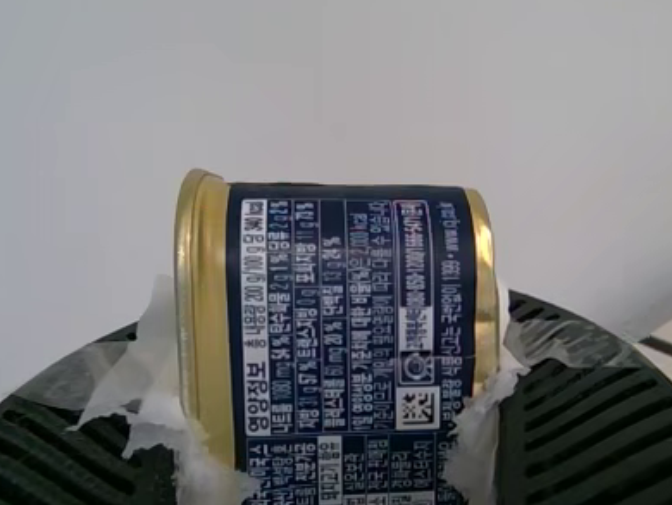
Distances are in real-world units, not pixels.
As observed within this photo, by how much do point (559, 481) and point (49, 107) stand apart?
302 millimetres

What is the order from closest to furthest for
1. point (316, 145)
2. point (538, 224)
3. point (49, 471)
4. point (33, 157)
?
point (49, 471)
point (33, 157)
point (316, 145)
point (538, 224)

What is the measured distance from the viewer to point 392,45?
0.392 m

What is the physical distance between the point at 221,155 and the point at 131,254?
6.9 cm

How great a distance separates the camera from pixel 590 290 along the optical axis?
53.5cm

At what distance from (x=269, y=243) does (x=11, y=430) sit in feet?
0.142

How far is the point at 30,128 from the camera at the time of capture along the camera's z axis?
0.318 metres

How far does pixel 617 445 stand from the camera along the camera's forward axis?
0.084 meters

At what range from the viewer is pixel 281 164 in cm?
38.2

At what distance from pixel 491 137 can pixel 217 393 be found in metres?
0.377

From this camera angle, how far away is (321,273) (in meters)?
0.099

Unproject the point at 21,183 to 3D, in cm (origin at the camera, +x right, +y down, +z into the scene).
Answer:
(-14.1, -3.0, 32.1)

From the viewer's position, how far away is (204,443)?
0.098 m

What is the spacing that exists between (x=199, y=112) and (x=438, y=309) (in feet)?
0.911

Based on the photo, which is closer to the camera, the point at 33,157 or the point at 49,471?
the point at 49,471

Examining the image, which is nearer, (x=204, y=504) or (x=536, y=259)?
(x=204, y=504)

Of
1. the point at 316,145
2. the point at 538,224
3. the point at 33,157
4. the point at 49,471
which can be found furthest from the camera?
the point at 538,224

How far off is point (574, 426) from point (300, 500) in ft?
0.138

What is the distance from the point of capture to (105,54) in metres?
0.328

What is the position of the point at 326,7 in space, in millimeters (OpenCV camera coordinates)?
(-4, -129, 368)

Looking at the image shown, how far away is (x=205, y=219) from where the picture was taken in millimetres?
99

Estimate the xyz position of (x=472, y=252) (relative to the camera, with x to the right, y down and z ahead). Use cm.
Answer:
(2.1, 0.0, 10.0)

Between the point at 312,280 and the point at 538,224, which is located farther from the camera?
the point at 538,224
